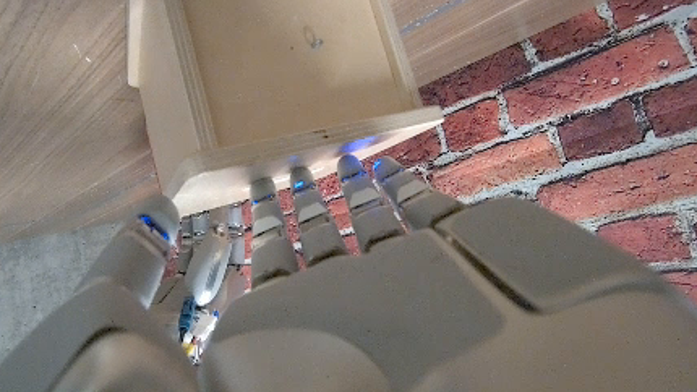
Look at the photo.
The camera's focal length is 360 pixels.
(1) The spot at pixel (436, 151) or the spot at pixel (106, 33): which one is nearer the camera?
(1) the spot at pixel (436, 151)
(2) the spot at pixel (106, 33)
Solution: (2) the spot at pixel (106, 33)
(2) The spot at pixel (20, 110) or the spot at pixel (574, 219): which one is nearer the camera?
(1) the spot at pixel (20, 110)
(2) the spot at pixel (574, 219)
Solution: (1) the spot at pixel (20, 110)
(3) The spot at pixel (57, 133) or the spot at pixel (568, 204): which one is nearer the camera?
(1) the spot at pixel (568, 204)
(2) the spot at pixel (57, 133)
Solution: (2) the spot at pixel (57, 133)
(4) Depth to the spot at pixel (605, 224), please.
(1) 55.8 cm
(2) 36.8 cm
Solution: (1) 55.8 cm
(5) Estimate the distance that separates the spot at pixel (106, 33) and the spot at pixel (20, 110).
(1) 9.3 cm
(2) 4.2 cm
Solution: (1) 9.3 cm
